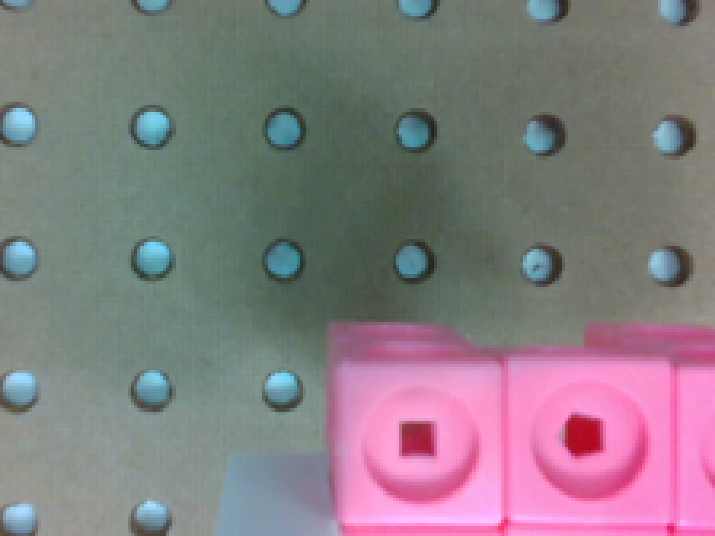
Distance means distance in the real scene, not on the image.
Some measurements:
how far the point at (x=167, y=240) from the point at (x=349, y=94) 0.044 m
how far the point at (x=78, y=247) from the point at (x=7, y=327) 0.020 m
how far the point at (x=55, y=378) from the point at (x=700, y=215) 0.126 m
Along the viewing direction, how far away is the point at (x=78, y=247)? 0.180 m
